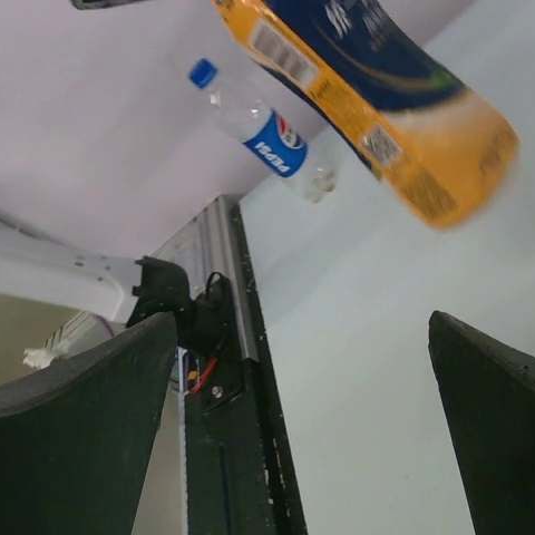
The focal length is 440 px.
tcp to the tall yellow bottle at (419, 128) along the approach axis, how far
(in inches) 4.1 inches
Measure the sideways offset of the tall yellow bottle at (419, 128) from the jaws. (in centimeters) 5.6 centimeters to the right
